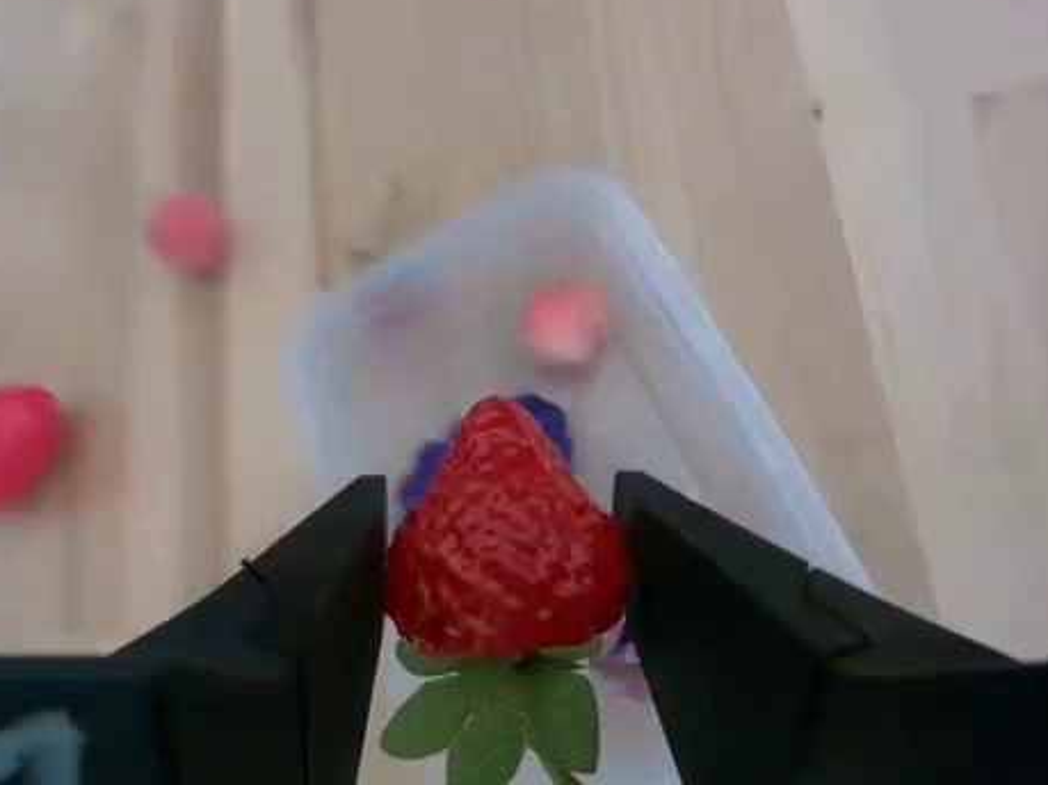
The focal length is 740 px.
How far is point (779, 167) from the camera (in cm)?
25.8
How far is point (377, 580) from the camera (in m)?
0.09
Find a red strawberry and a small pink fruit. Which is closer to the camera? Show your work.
Red strawberry: at (508, 553), depth ≈ 8.9 cm
Small pink fruit: at (565, 316), depth ≈ 23.8 cm
Comparison: 8.9 < 23.8
Closer: red strawberry
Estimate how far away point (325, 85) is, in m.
0.32
